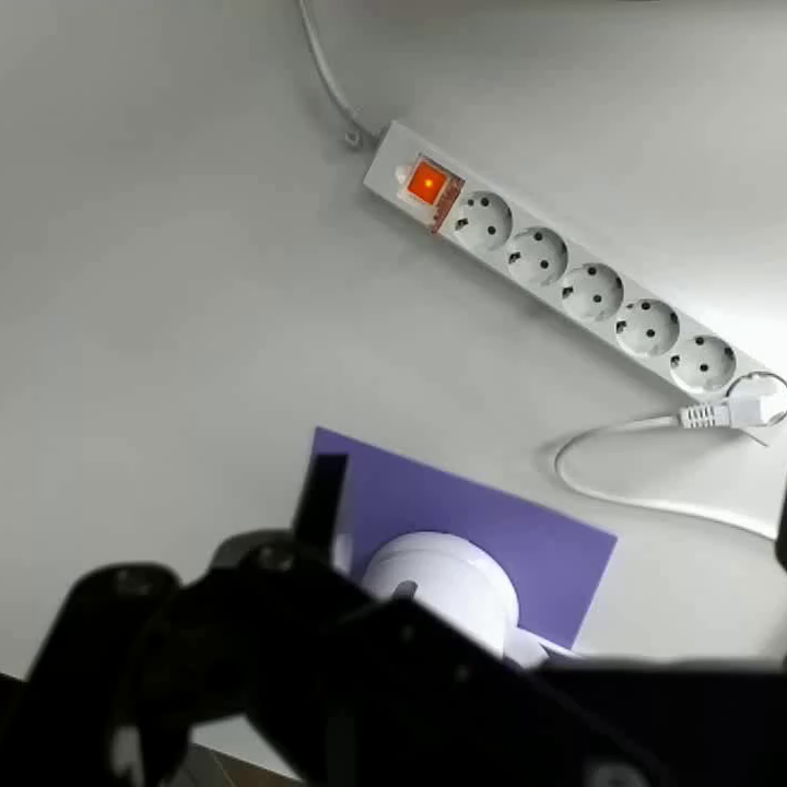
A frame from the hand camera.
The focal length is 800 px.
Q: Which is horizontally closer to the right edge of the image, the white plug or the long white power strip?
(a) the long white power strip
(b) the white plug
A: b
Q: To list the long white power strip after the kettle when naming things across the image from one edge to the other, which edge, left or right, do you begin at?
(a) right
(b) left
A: b
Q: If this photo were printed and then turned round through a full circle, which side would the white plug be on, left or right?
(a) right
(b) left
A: a
